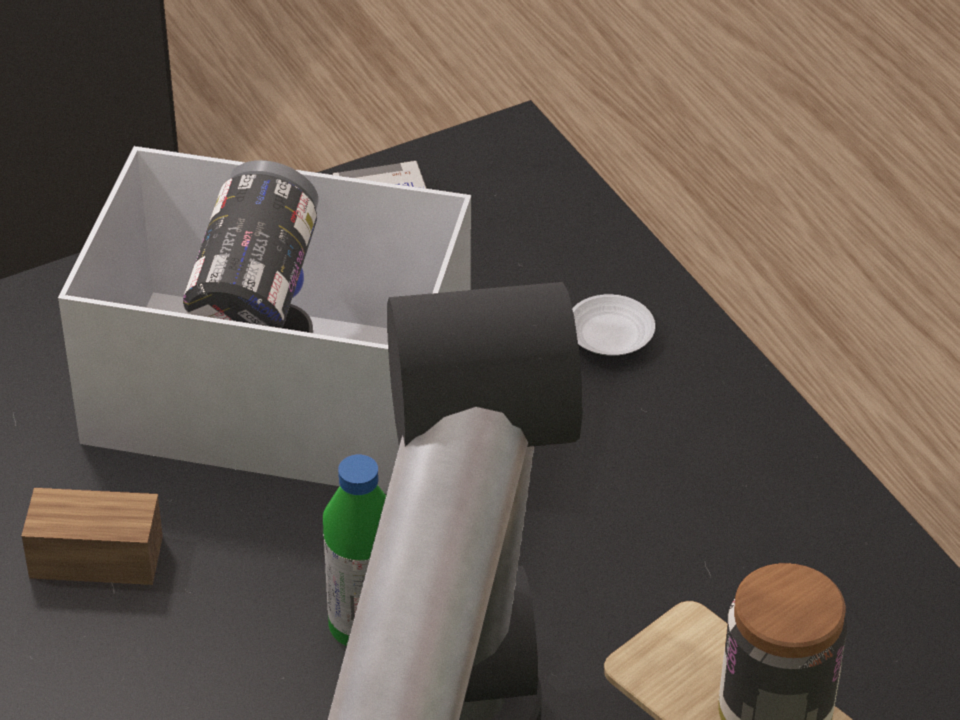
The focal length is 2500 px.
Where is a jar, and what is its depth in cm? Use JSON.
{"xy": [783, 646], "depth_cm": 159.7}
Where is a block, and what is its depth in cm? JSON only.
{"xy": [92, 536], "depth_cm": 200.8}
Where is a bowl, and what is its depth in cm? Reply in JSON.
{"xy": [612, 324], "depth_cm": 226.2}
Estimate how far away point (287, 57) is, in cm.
392.1
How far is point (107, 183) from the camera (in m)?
3.49
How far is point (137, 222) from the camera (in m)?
2.21
